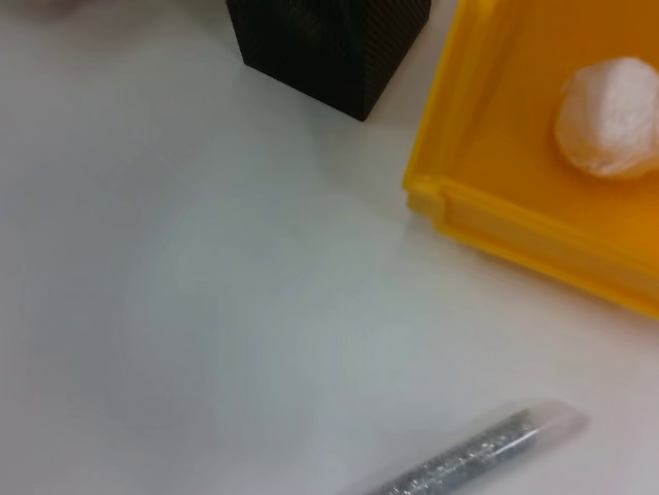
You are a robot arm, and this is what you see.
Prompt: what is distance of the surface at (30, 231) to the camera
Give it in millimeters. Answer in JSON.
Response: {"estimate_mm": 294}

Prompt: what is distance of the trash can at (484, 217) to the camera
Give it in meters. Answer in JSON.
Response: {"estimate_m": 0.233}

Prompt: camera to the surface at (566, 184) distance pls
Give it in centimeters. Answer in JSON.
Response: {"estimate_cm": 28.9}

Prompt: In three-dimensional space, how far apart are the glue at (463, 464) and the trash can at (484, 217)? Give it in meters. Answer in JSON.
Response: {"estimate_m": 0.097}

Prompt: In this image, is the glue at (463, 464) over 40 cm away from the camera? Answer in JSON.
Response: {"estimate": false}

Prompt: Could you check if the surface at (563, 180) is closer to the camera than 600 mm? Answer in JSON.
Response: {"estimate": true}

